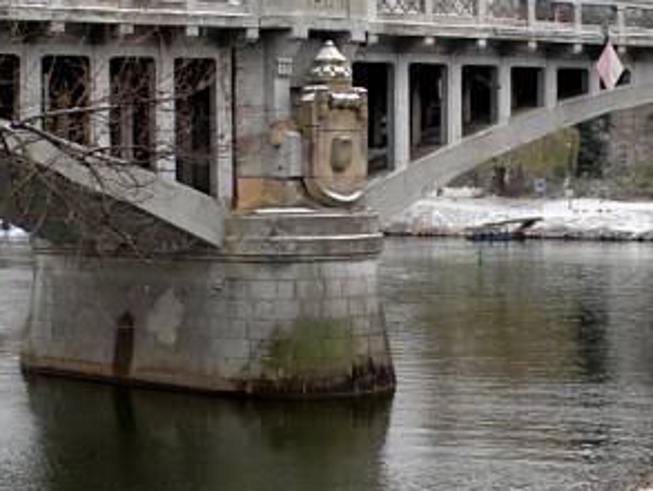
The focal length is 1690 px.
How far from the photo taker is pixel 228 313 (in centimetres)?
2612

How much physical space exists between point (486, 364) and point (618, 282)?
1896cm

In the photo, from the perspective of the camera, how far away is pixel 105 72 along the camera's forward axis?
2374cm

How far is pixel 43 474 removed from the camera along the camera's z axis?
21203 mm

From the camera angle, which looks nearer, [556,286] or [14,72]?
[14,72]

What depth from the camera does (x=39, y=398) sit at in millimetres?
26910

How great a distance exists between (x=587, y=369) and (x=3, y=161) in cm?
1260

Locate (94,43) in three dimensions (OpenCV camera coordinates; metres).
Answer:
(-3.26, -2.84, 23.95)

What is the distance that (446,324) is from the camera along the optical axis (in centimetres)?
3748

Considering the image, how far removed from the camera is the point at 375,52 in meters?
28.0

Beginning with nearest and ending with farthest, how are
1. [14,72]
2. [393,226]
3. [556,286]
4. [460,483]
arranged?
[460,483]
[14,72]
[556,286]
[393,226]

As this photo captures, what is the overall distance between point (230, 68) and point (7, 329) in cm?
1262

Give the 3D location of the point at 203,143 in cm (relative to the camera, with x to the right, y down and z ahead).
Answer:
(-192, -159, 2659)

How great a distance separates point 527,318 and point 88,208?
16.3 meters

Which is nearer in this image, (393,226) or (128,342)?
(128,342)

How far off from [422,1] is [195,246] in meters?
5.84

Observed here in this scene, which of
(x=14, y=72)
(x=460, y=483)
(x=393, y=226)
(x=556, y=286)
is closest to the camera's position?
(x=460, y=483)

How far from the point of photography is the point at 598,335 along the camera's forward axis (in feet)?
118

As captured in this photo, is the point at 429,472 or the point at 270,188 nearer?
the point at 429,472

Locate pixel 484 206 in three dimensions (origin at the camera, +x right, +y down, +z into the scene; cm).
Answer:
(713, -176, 7608)

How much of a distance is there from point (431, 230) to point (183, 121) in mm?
45780

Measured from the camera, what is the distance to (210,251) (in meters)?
25.9

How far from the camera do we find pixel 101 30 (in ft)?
78.4
